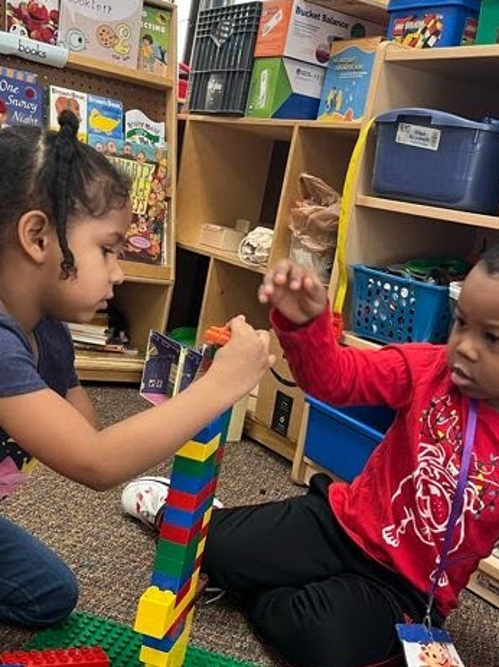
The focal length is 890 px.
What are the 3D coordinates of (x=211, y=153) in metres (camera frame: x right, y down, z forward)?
(-0.13, -0.59, 2.98)

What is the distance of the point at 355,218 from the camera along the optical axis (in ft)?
6.90

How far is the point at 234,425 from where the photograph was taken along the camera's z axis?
2394mm

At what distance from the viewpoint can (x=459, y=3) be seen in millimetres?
2064

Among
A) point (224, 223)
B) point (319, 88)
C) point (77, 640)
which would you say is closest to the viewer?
point (77, 640)

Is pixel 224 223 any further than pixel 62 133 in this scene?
Yes

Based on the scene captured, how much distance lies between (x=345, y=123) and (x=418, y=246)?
0.35m

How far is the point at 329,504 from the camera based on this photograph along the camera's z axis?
1.50 meters

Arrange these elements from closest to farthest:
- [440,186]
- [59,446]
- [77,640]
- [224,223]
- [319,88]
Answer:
[59,446]
[77,640]
[440,186]
[319,88]
[224,223]

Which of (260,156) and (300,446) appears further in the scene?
(260,156)

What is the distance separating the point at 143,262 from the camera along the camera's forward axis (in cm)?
273

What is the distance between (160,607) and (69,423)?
0.27m

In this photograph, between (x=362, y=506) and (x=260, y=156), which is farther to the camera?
(x=260, y=156)

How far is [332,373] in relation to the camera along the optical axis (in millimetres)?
1329

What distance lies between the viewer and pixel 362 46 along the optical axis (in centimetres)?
236

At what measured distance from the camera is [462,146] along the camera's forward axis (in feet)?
6.10

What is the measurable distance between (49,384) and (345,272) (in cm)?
105

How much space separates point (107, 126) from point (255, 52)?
1.62 ft

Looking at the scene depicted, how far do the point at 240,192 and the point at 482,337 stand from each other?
6.30ft

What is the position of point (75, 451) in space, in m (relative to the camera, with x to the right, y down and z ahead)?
(-0.19, 0.13, 0.96)

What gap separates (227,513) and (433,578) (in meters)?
0.38

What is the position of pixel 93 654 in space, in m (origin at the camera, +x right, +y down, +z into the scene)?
(-0.21, 0.44, 1.17)

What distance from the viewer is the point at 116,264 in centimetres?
107
